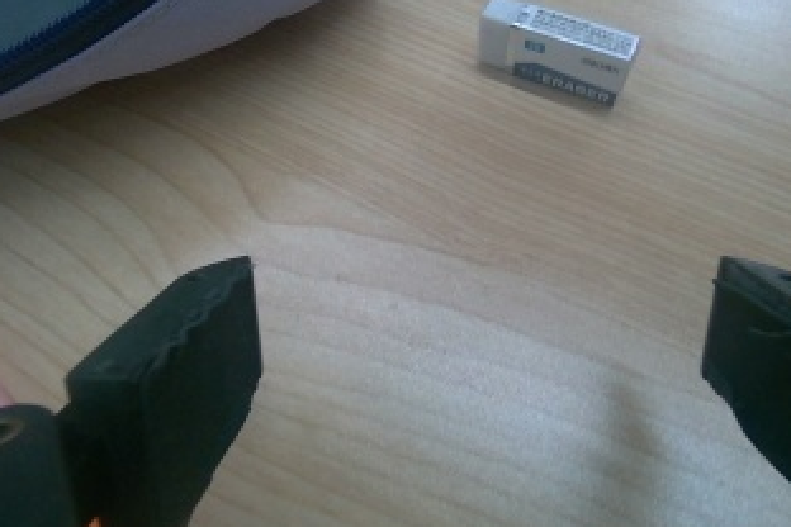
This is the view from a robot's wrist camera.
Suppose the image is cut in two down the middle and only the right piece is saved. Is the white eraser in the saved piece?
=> yes
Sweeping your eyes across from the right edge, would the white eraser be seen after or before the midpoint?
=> before
